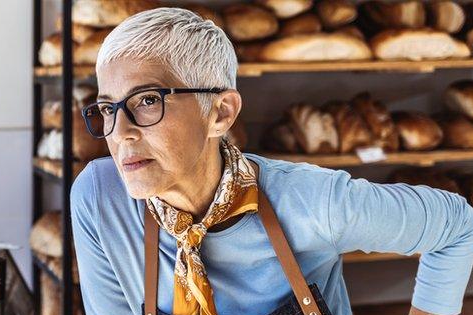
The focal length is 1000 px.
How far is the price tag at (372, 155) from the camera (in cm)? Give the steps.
Edge pixels: (356, 156), (385, 153)
Real size ≈ 9.3 cm
Size in the image = sqrt((385 - 356)^2 + (156 - 153)^2) = 29 px
Depth = focal length * real size / size in the image = 1000 * 9.3 / 29 = 320.7 cm
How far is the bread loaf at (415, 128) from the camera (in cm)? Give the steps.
Edge pixels: (396, 131), (443, 131)
Real size ≈ 15.8 cm
Size in the image = 443 - 396 = 47 px
Depth = focal length * real size / size in the image = 1000 * 15.8 / 47 = 336.2 cm
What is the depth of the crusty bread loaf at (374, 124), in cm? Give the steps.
Edge pixels: (362, 92), (394, 151)
Real size ≈ 22.3 cm
Size in the image = sqrt((394 - 362)^2 + (151 - 92)^2) = 67 px
Depth = focal length * real size / size in the image = 1000 * 22.3 / 67 = 332.8 cm
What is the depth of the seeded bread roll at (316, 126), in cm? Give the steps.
Edge pixels: (292, 128), (336, 128)
Real size ≈ 14.5 cm
Size in the image = 336 - 292 = 44 px
Depth = focal length * real size / size in the image = 1000 * 14.5 / 44 = 329.5 cm
